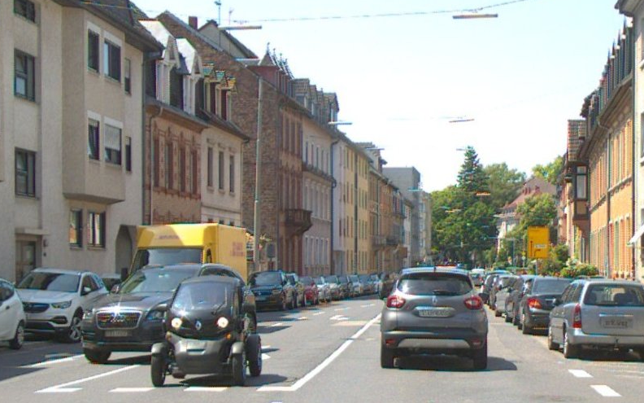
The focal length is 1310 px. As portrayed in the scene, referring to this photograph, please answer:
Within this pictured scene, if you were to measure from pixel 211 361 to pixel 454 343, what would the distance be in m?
4.35

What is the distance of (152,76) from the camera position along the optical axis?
176 ft

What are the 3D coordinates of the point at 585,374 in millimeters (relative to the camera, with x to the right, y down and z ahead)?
(4021, 2526, 19740)

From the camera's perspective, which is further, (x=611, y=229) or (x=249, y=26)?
(x=611, y=229)

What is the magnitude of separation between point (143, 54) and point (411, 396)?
37.5 metres

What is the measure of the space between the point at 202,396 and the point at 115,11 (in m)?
32.1

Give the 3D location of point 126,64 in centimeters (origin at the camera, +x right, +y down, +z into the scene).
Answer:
(-689, -459, 4781)

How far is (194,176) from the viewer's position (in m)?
60.5

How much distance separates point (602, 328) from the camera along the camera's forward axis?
23364 mm

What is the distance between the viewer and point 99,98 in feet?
147

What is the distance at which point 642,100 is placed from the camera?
42787 mm

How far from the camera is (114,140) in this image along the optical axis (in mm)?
46661

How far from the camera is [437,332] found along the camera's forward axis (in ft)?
66.7

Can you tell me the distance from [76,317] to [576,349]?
12.4m

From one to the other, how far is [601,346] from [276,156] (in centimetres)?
5686

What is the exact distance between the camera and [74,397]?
1647 cm

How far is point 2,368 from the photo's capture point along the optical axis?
883 inches

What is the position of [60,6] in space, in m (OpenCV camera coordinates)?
(-8.20, -5.82, 42.89)

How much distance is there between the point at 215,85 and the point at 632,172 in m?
25.3
